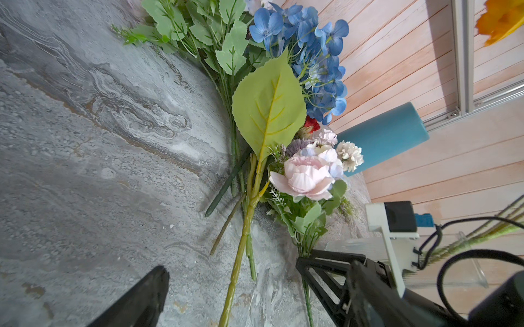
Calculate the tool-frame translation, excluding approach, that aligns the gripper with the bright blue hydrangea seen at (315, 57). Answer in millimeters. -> Right: 91 mm / up: 104 mm
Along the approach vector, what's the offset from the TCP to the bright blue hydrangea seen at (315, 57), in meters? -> About 0.250 m
